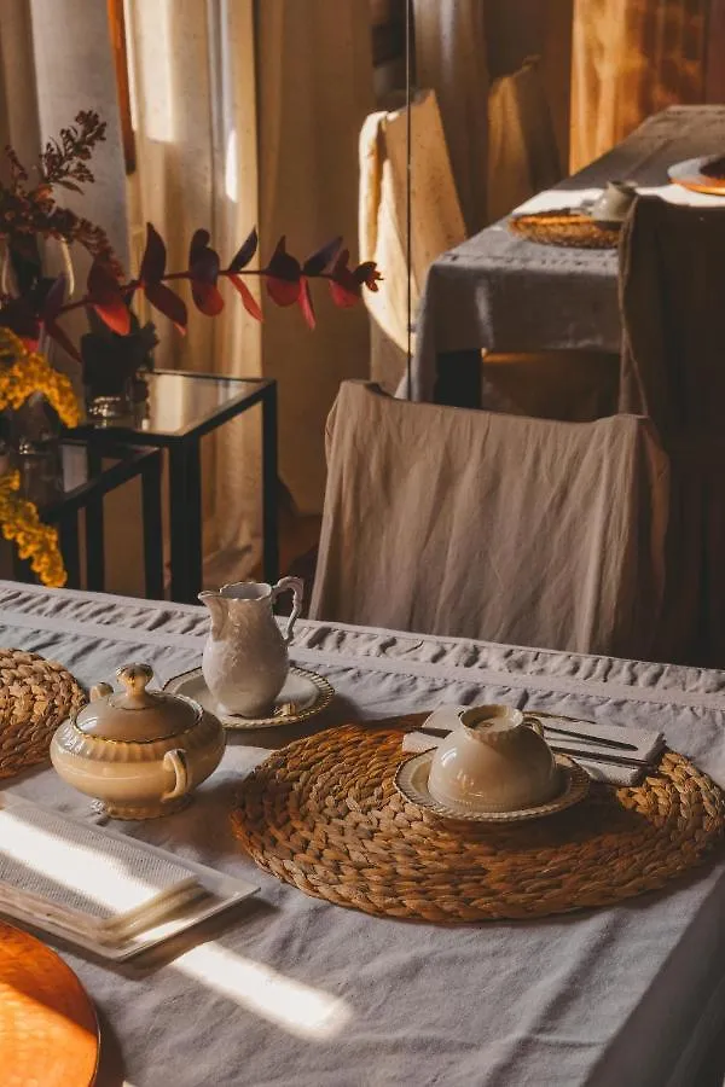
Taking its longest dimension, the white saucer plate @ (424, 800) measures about 0.15 m.
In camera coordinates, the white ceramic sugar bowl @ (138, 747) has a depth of 1.96 m.
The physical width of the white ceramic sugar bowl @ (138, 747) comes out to 0.14 m.
